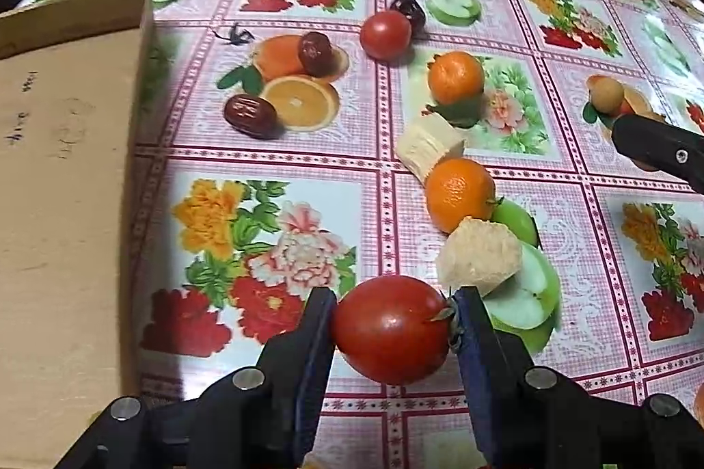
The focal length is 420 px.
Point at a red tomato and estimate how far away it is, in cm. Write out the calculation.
Position in the image: (385, 33)
Opposite edges: (360, 35), (411, 35)
Apparent size = 411 - 360 = 51 px
Physical size ≈ 3.2 cm
Distance from the camera = focal length × physical size / apparent size = 420 × 3.2 / 51 = 26.4 cm
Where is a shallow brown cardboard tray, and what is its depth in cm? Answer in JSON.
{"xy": [51, 113], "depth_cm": 19.6}
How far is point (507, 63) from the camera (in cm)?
29.2
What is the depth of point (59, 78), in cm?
21.2
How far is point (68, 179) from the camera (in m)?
0.176
